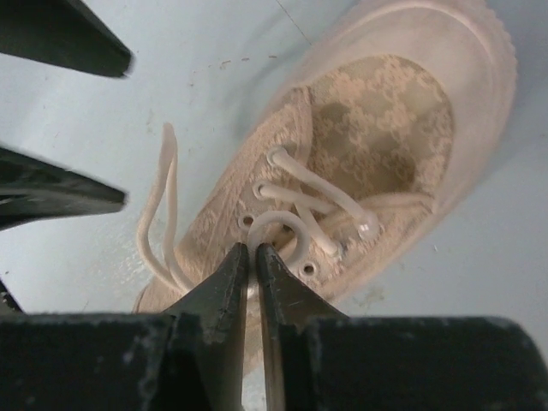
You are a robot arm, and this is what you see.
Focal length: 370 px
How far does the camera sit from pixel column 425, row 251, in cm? about 20.4 centimeters
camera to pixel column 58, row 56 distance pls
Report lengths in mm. about 129 millimeters
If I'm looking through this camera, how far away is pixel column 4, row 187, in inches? about 3.3 inches
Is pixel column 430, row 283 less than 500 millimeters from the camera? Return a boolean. true
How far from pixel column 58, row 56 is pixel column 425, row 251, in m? about 0.194 meters
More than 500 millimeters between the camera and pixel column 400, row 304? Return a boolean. false
